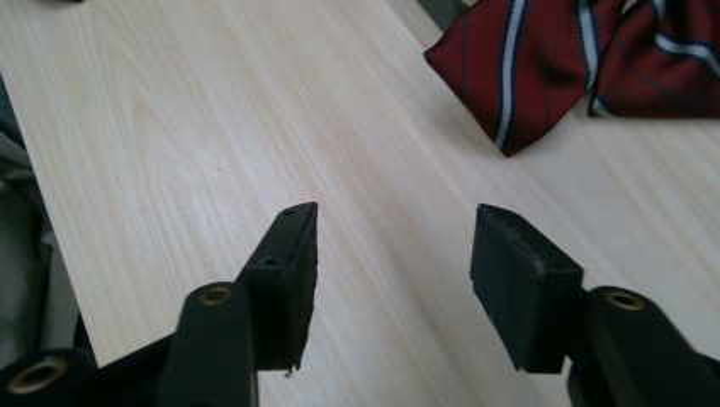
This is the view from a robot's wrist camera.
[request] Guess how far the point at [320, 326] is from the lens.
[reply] 16.6 cm
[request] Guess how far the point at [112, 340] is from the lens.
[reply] 17.6 cm
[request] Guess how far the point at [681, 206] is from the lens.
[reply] 16.0 cm
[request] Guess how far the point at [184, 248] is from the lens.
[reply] 18.2 cm
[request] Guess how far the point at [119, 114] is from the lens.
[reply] 20.4 cm
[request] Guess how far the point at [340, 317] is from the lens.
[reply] 16.6 cm
